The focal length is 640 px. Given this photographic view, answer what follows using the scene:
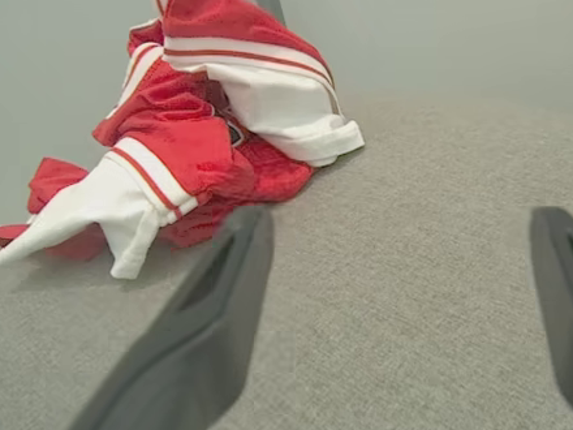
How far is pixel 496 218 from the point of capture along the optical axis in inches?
13.47

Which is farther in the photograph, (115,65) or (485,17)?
(115,65)

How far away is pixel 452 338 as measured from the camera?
0.278 metres

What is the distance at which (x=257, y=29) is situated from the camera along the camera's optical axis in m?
0.422

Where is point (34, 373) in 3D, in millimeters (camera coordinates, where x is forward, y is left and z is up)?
(356, 128, -81)

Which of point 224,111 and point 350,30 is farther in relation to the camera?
point 350,30

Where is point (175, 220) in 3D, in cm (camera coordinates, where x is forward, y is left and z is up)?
(37.1, 6.0, -0.3)

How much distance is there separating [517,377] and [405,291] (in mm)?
76

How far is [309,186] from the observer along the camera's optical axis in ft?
1.419

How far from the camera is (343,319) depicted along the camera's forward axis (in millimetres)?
309

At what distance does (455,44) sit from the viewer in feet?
2.769

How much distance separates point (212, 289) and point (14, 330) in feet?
1.119

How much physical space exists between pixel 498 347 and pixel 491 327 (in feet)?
0.042

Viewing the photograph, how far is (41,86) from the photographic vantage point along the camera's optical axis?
0.895 m

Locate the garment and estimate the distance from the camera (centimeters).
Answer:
(195,124), 39.5 centimeters

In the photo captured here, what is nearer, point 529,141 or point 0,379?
point 0,379

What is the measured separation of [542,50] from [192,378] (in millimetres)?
768

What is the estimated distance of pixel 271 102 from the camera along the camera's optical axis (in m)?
0.411
